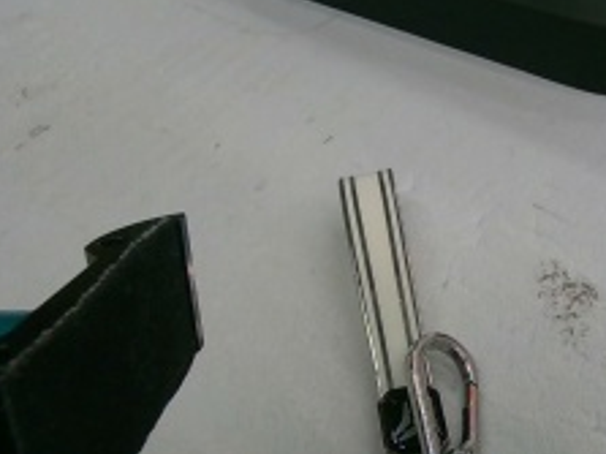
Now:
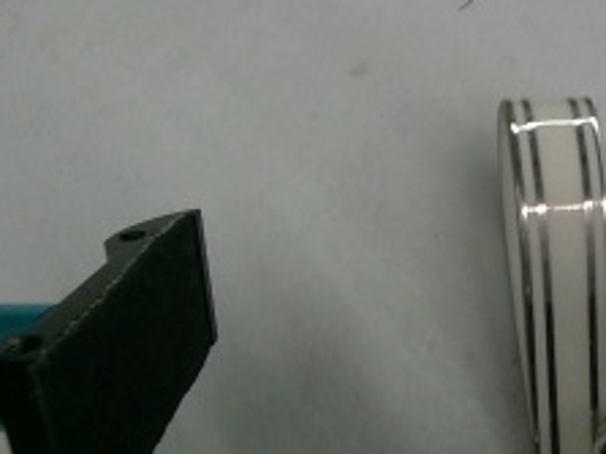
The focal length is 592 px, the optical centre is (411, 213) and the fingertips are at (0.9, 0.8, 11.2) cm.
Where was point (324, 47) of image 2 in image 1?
[237, 177]
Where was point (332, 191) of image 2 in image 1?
[245, 257]
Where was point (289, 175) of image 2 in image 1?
[216, 253]
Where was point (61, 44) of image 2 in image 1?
[62, 204]
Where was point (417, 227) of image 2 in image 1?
[300, 269]
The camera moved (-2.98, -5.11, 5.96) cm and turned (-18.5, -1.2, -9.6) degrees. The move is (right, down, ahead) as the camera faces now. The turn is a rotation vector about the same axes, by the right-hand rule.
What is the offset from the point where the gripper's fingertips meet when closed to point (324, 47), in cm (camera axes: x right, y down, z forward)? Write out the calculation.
In image 1: (237, 177)
Lens distortion: small
With the camera's turn undone = (237, 177) rotated by (18.5, 1.2, 9.6) degrees = (262, -55)
Parallax in y = -55 - 47 = -102 px
Pixels from centre = -55 - 213 = -268 px
Depth = (focal length × move down - pixels from centre × move ahead) / parallax = (592 × (-5.11) - (-268) × 5.96) / (-102) = (-3025.12 - (-1597.28)) / (-102) = -1427.84 / (-102) = 14.0 cm
Right of the camera = (x - centre x) × depth / focal length = (324 - 411) × 14.0 / 592 = -2.1 cm
Down from the camera = (y - centre y) × depth / focal length = (47 - 213) × 14.0 / 592 = -3.9 cm
Offset = (right, down, depth) - fingertips = (-2.1, -3.9, 14.0) - (0.9, 0.8, 11.2) = (-3.0, -4.7, 2.8) cm
Is that point where the fingertips would close? no
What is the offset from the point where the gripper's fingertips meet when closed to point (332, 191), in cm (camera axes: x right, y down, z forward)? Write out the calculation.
In image 1: (245, 257)
Lens distortion: small
With the camera's turn undone = (245, 257) rotated by (18.5, 1.2, 9.6) degrees = (264, 35)
Parallax in y = 35 - 191 = -156 px
Pixels from centre = 35 - 213 = -178 px
Depth = (focal length × move down - pixels from centre × move ahead) / parallax = (592 × (-5.11) - (-178) × 5.96) / (-156) = (-3025.12 - (-1060.88)) / (-156) = -1964.24 / (-156) = 12.6 cm
Right of the camera = (x - centre x) × depth / focal length = (332 - 411) × 12.6 / 592 = -1.7 cm
Down from the camera = (y - centre y) × depth / focal length = (191 - 213) × 12.6 / 592 = -0.5 cm
Offset = (right, down, depth) - fingertips = (-1.7, -0.5, 12.6) - (0.9, 0.8, 11.2) = (-2.6, -1.3, 1.4) cm
Is that point where the fingertips would close? no
